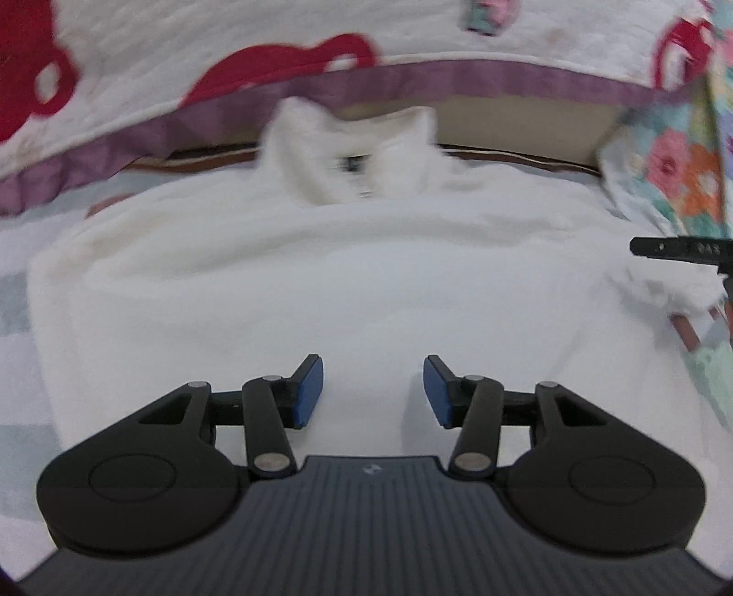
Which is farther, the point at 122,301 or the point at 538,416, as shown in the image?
the point at 122,301

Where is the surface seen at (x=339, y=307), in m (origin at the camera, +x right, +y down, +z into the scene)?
(-0.019, 0.012, 0.212)

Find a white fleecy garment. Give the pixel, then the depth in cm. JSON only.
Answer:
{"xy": [321, 275], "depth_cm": 22.4}

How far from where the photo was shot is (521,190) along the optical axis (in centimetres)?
36.0

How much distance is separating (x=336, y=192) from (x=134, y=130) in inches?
8.36

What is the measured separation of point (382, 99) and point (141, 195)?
254mm

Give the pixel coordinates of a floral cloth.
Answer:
(678, 174)

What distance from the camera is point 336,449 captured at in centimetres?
15.8

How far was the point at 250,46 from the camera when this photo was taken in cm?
23.3

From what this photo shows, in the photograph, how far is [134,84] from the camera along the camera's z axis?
0.696ft

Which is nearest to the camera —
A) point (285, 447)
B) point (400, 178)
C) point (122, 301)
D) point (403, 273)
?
point (285, 447)

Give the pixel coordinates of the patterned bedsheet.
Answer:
(14, 294)

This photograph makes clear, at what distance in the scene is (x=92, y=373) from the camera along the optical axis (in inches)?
5.77

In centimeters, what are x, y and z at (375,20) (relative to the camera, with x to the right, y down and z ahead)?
(0.6, -25.4, 24.8)

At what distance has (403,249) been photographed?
25.3 cm

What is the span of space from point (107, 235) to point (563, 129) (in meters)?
0.601

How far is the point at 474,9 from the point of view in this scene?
0.255 metres

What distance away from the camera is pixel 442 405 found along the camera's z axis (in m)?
0.109

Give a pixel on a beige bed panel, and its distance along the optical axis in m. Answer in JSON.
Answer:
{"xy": [527, 124], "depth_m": 0.412}

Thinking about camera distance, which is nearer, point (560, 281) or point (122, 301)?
point (122, 301)

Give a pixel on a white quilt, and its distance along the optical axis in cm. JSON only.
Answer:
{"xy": [229, 60], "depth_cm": 23.6}

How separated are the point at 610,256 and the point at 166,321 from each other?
0.425 meters
